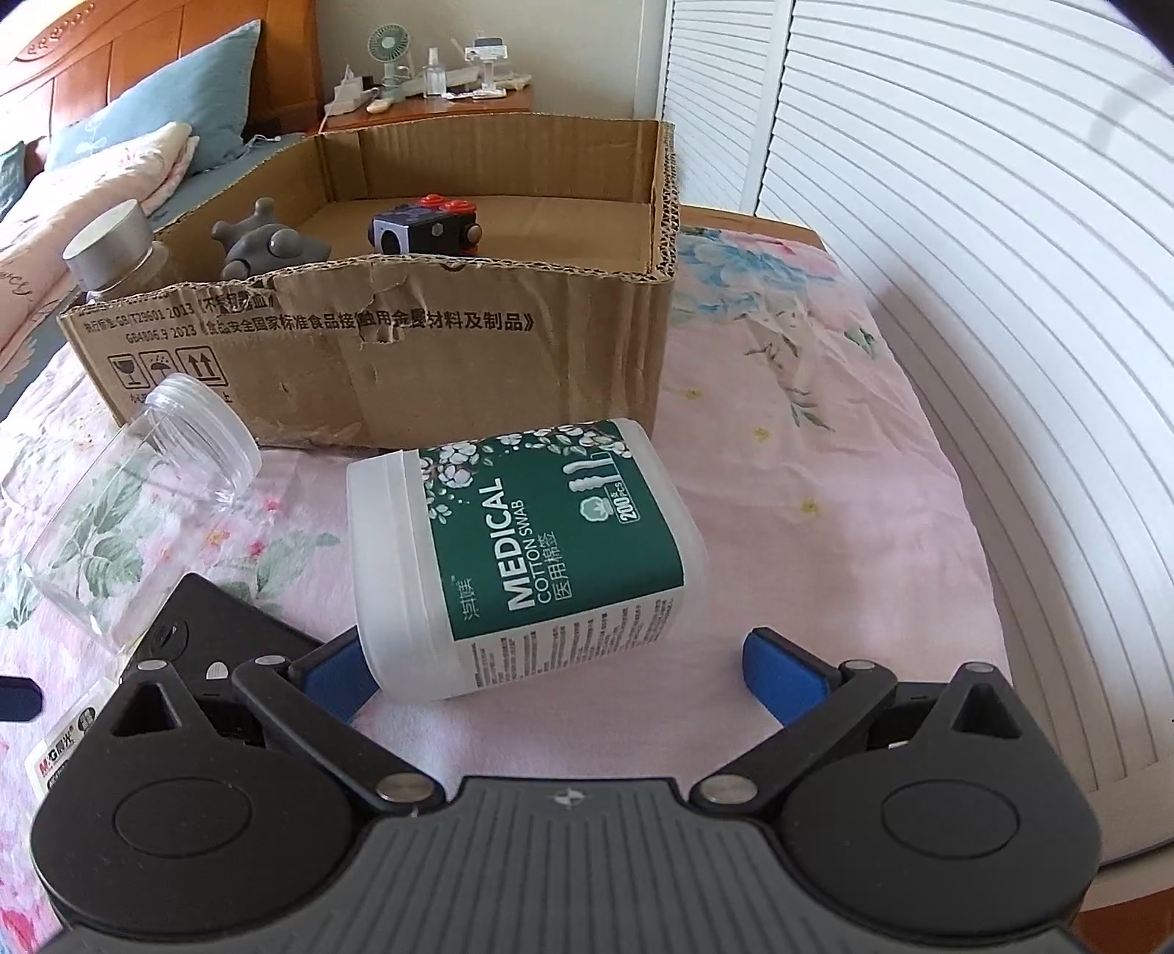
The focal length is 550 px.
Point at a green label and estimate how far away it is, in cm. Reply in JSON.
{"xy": [548, 525], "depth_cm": 12.8}
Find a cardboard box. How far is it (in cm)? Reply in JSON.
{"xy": [544, 329], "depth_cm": 14.4}
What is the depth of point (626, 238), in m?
0.28
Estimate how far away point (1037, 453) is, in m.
0.25
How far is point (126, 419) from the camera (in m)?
0.20
